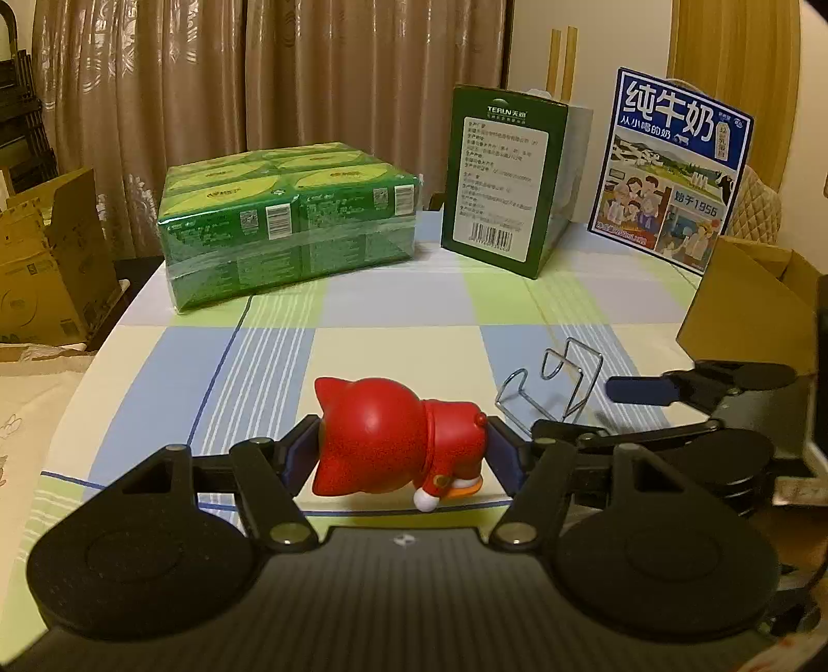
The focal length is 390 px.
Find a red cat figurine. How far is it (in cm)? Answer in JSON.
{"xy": [383, 439], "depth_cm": 12.4}
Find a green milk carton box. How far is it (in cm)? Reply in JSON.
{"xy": [516, 148], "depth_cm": 35.3}
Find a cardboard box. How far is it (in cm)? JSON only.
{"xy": [73, 297], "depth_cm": 67.2}
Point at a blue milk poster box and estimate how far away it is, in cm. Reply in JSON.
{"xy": [677, 148], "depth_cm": 41.4}
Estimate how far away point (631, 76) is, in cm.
39.7
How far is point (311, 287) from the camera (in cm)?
37.8
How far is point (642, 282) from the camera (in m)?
0.444
